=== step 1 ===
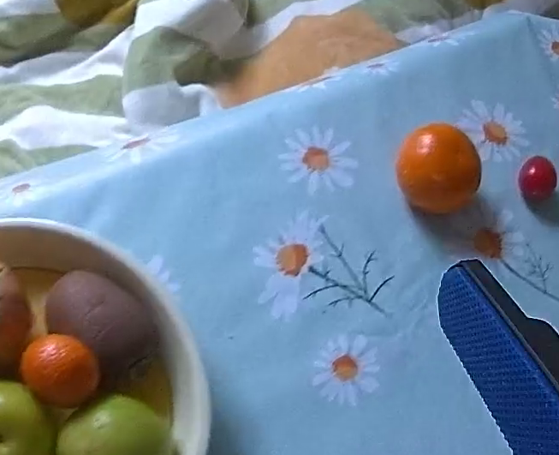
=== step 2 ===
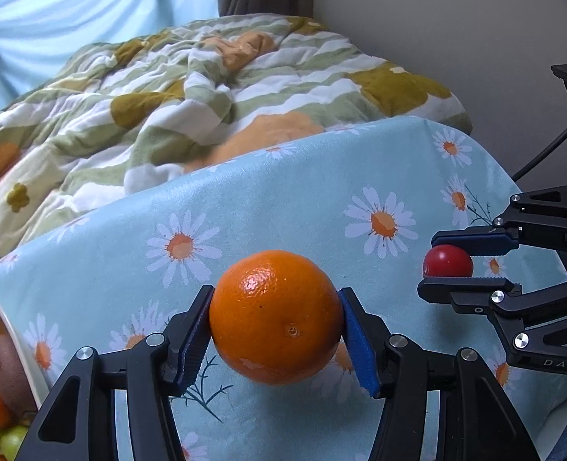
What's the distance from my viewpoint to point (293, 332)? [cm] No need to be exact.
The camera is 8cm from point (293, 332).

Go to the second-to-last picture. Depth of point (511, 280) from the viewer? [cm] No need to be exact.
Maybe 32cm.

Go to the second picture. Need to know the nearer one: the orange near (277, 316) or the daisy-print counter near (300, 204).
I'd say the orange.

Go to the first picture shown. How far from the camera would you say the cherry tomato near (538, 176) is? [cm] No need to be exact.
Close to 34cm.

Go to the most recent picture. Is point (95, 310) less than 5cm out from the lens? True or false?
False.

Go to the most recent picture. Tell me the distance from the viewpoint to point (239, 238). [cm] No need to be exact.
Depth: 17cm.

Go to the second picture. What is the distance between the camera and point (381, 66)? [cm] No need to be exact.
Roughly 52cm.

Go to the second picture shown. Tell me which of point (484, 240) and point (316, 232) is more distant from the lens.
Point (316, 232) is deeper.

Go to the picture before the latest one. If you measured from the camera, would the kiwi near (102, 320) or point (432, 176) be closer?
The kiwi near (102, 320) is closer.

